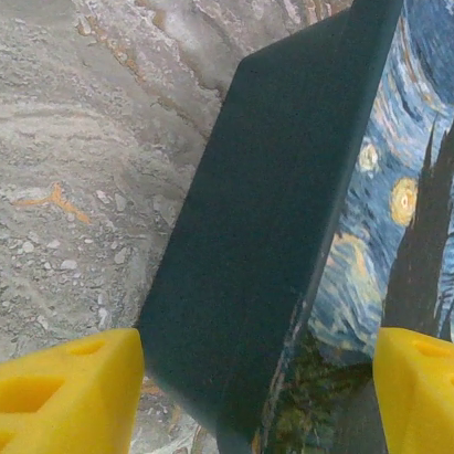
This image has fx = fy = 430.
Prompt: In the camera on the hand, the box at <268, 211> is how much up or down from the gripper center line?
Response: 2.0 cm up.

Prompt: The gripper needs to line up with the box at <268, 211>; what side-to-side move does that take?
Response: 0.4 cm right.

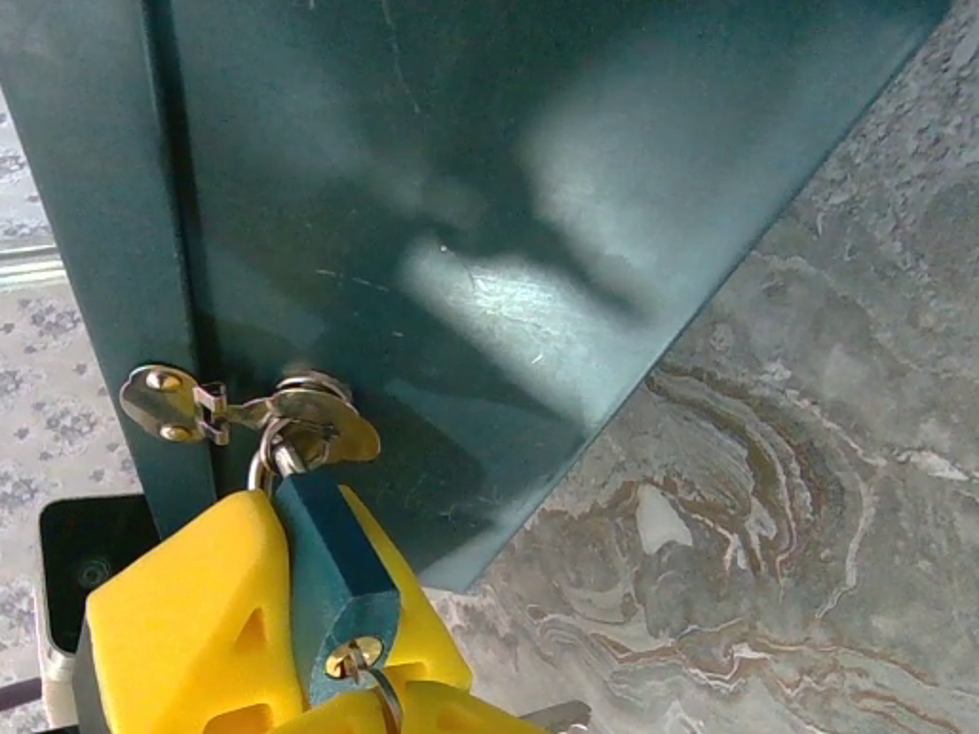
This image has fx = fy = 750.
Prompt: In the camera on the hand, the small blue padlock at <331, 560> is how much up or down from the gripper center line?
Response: 1.7 cm up.

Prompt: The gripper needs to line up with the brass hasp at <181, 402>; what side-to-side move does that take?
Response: 3.2 cm left.

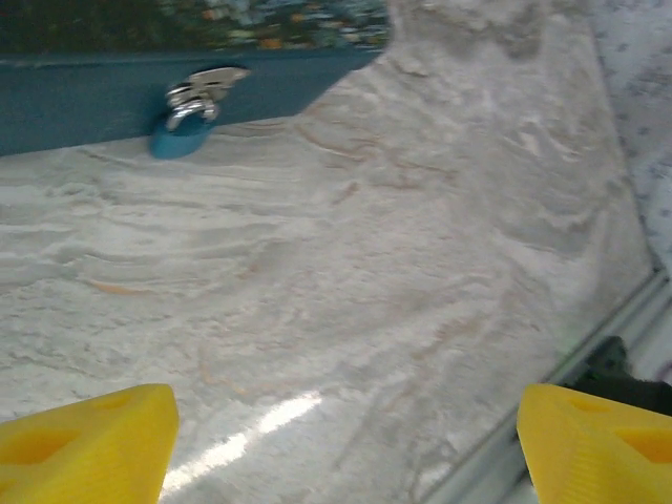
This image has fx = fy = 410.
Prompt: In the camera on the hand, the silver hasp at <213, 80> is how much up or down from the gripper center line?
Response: 6.3 cm up.

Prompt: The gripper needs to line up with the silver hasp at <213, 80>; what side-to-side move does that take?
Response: 4.5 cm left.

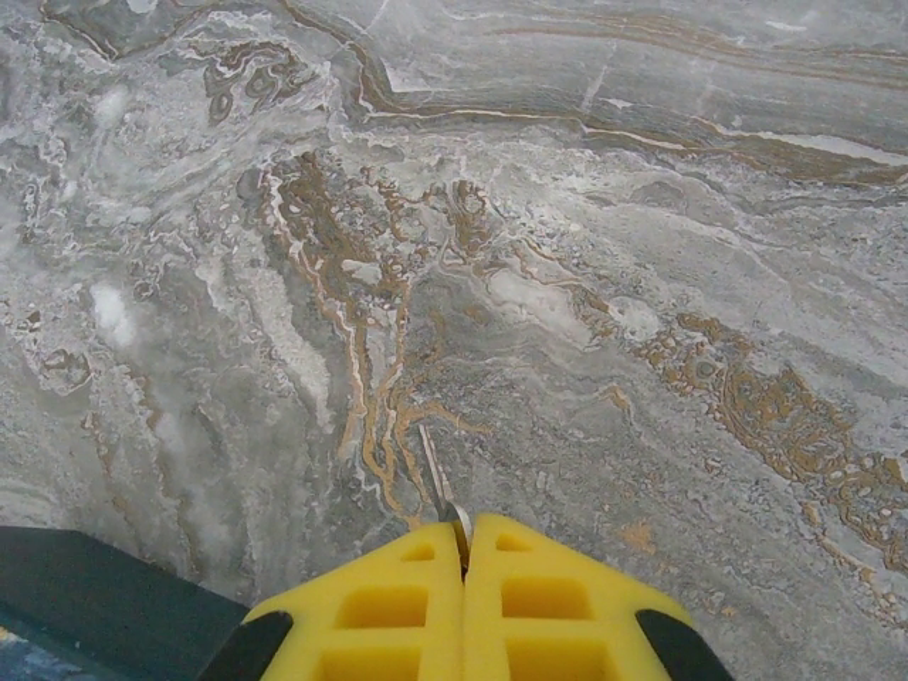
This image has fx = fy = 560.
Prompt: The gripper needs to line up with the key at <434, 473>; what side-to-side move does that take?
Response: 0.8 cm left.

